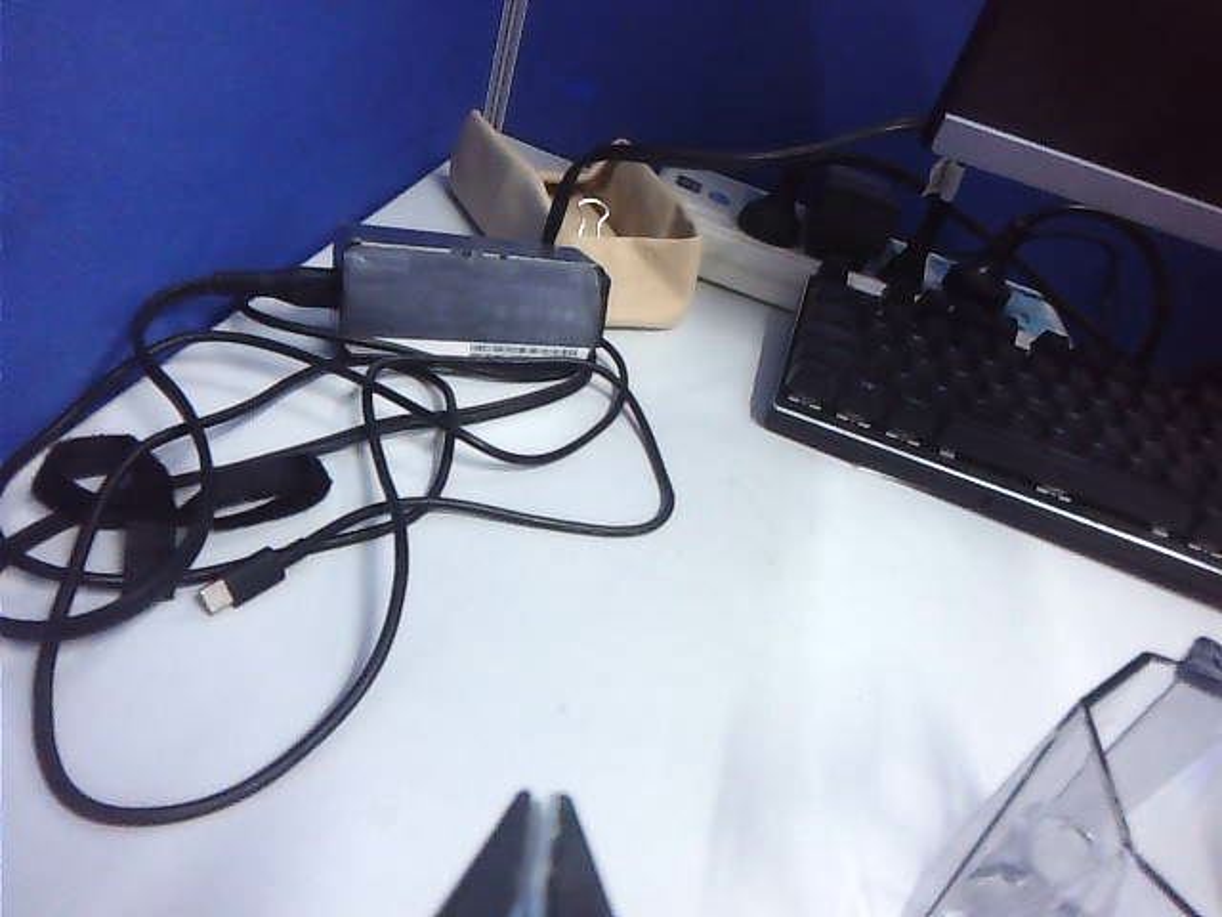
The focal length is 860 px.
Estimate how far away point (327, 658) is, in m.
0.250
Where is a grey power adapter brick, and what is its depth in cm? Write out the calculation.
Location: (443, 295)
Edges: (342, 283), (604, 311)
Span in pixels = sqrt((604 - 342)**2 + (311 - 283)**2) = 263 px
Physical span ~ 11.0 cm
Distance from the camera = focal length * physical span / span in pixels = 860 * 11.0 / 263 = 36.0 cm
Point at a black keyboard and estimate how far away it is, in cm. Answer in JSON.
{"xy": [1062, 440], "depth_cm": 40.9}
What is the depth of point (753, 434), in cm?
40.5
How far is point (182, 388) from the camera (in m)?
0.318
